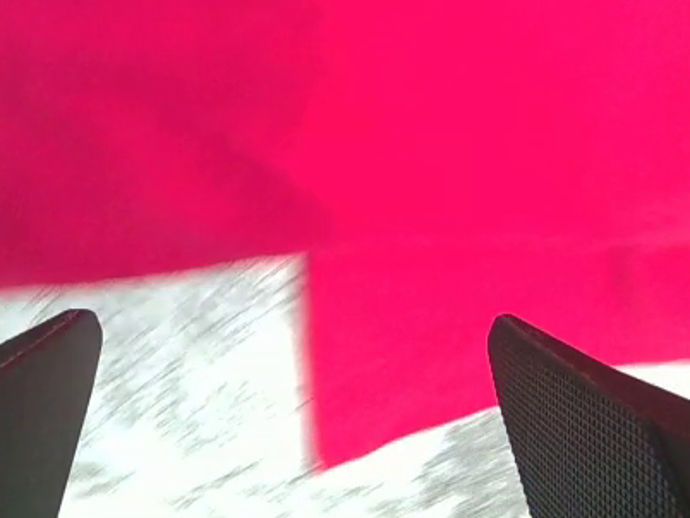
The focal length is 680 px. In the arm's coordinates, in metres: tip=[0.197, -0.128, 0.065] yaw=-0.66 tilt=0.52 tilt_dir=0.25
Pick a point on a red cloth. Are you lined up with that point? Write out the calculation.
Red cloth: pixel (534, 74)
Spot straight below the gripper: (227, 230)
Offset right in the image ≈ 0.095 m
Offset up in the image ≈ 0.039 m
Image right, in the arm's axes = (cos(yaw), sin(yaw)) = (cos(-0.66), sin(-0.66)) = (0.790, -0.613)
Image up, in the arm's axes = (-sin(yaw), cos(yaw)) = (0.613, 0.790)
Move = offset right * image right + offset up * image up = 0.095 * (0.790, -0.613) + 0.039 * (0.613, 0.790) = (0.099, -0.027) m
New position = tip + move = (0.197, -0.128) + (0.099, -0.027) = (0.296, -0.155) m
Distance to move = sqrt(0.099^2 + (-0.027)^2) = 0.103 m
Lined up (within 0.02 m)? 0.103 >= 0.02, so no
